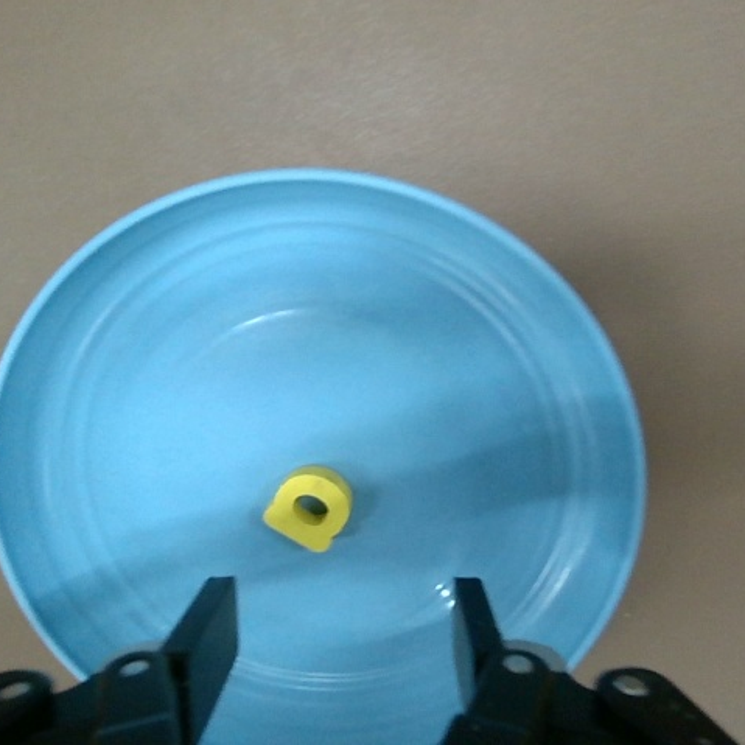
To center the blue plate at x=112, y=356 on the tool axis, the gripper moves 0.071 m to the left and 0.067 m up.
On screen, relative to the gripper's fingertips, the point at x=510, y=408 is higher.
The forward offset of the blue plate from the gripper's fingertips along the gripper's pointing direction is 0.022 m.
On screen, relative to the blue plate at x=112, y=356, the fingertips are lower.
